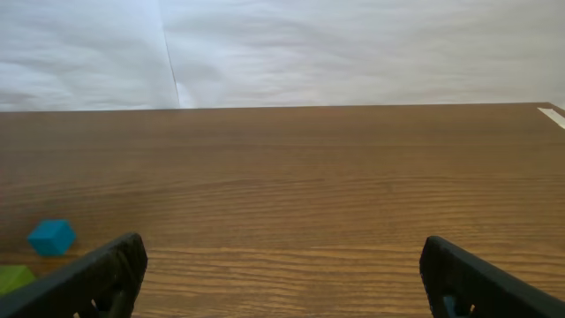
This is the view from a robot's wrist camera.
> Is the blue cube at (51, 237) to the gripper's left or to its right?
Left, that's it.
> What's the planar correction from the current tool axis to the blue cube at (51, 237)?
Shift 24.3 centimetres to the left and 13.7 centimetres down.
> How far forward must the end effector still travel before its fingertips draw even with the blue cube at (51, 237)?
Roughly 14.9 centimetres ahead of the tips.
